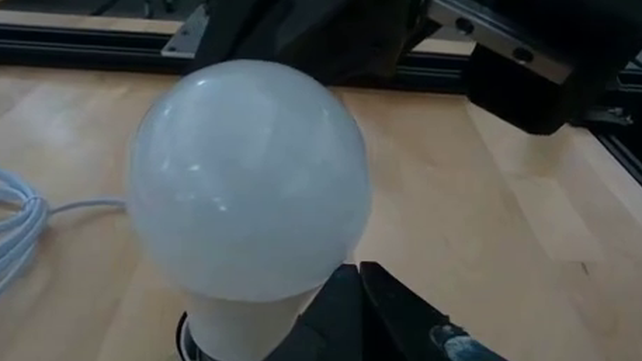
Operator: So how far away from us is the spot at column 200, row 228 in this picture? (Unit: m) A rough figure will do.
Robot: I'd estimate 0.10 meters.
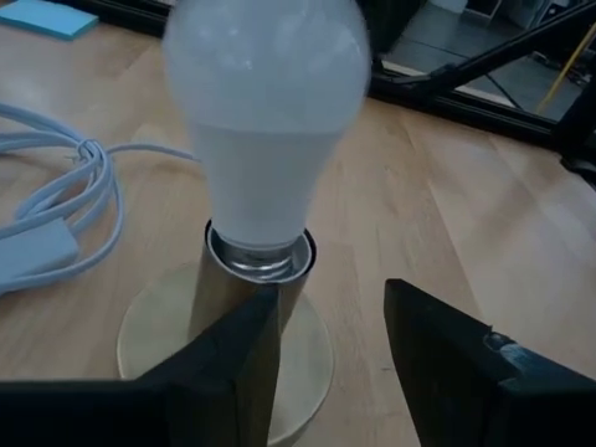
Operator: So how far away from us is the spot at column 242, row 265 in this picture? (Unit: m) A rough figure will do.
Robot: I'd estimate 0.13 meters.
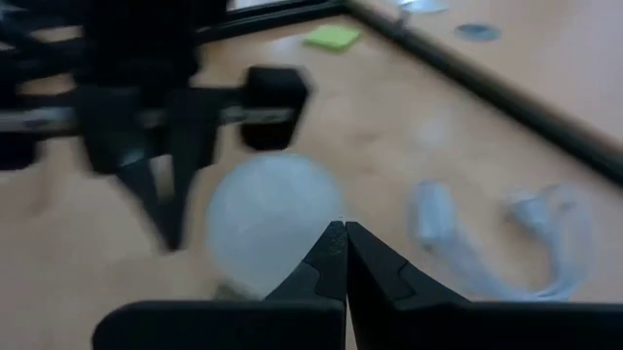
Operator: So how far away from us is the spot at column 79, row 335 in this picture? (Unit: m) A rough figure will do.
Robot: I'd estimate 0.23 meters.
